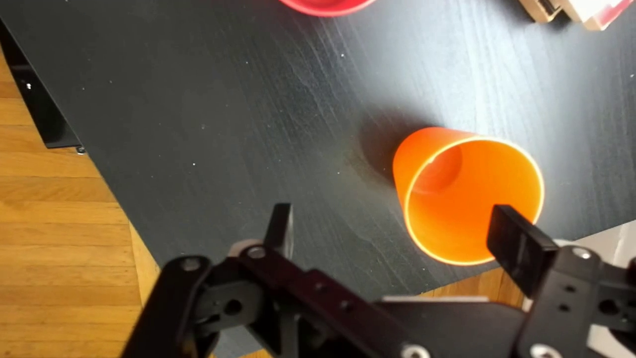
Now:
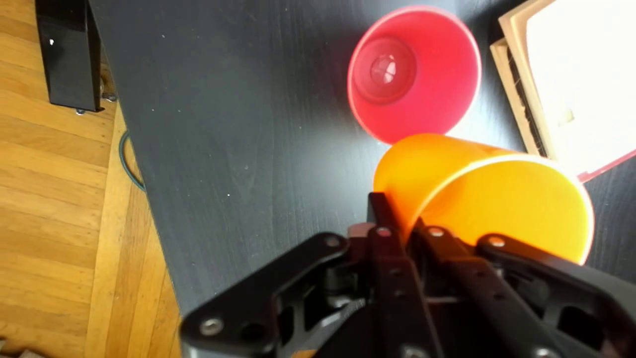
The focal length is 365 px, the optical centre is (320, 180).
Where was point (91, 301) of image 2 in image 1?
hidden
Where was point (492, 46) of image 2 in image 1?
out of view
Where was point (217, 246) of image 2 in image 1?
[202, 227]
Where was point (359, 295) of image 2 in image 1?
on the gripper
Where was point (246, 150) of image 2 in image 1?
[196, 106]
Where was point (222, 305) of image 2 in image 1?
on the gripper
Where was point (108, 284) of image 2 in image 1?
hidden
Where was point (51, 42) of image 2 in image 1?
[29, 85]
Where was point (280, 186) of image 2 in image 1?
[247, 138]
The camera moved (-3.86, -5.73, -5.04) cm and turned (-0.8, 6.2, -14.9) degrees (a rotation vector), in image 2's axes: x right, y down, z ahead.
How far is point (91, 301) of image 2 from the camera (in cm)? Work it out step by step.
In image 1: hidden, so can't triangulate
Depth: about 90.3 cm
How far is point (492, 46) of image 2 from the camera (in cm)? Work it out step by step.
In image 1: out of view, so can't triangulate
Depth: about 27.5 cm
